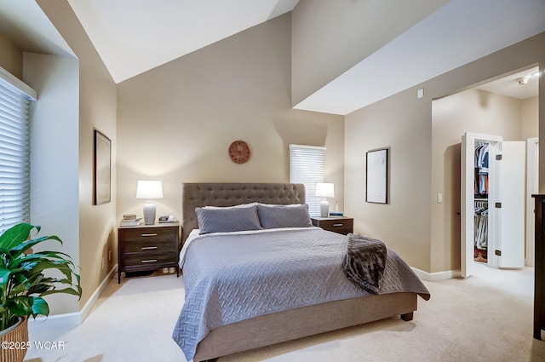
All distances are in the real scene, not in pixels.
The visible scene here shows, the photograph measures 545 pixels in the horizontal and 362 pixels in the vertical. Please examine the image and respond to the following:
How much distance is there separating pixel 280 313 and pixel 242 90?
352 centimetres

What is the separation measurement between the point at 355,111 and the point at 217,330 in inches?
166

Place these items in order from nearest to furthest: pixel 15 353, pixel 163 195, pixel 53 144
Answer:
pixel 15 353
pixel 53 144
pixel 163 195

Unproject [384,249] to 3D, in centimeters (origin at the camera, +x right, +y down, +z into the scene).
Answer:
(102, 62, 234)

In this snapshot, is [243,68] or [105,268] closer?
[105,268]

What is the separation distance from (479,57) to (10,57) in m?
4.46

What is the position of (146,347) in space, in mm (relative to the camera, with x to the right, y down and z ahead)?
(-996, 1307, 2023)

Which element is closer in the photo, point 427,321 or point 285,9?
point 427,321

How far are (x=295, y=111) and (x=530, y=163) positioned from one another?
3.88 meters

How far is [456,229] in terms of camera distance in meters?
3.63

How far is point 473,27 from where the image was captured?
223 cm

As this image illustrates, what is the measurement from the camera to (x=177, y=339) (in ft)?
5.71

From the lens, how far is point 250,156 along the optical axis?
14.3 feet

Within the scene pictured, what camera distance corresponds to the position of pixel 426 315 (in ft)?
8.27

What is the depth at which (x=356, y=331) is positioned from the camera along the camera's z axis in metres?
2.24

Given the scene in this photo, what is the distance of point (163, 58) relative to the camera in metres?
3.72

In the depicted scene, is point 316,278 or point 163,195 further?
point 163,195

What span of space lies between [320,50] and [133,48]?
2.46m

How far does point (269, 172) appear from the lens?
4504 mm

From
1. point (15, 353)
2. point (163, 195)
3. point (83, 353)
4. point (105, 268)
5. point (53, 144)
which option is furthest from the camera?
point (163, 195)

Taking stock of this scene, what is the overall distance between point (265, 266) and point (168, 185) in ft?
8.39

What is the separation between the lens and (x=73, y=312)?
2336 millimetres

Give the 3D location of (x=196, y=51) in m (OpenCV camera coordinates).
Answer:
(-1.20, -2.05, 4.06)
